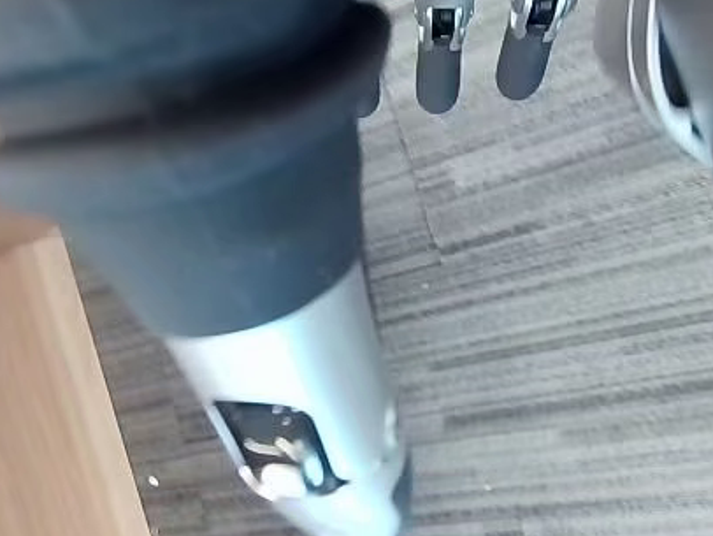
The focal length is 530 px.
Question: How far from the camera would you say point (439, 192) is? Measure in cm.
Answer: 62.1 cm

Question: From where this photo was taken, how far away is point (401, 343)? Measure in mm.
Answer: 676 mm

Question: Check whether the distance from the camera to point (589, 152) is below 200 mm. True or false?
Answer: False

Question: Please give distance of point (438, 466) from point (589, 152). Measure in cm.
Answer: 42.1 cm

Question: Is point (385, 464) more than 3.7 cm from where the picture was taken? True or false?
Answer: True

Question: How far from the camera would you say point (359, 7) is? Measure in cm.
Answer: 5.8 cm

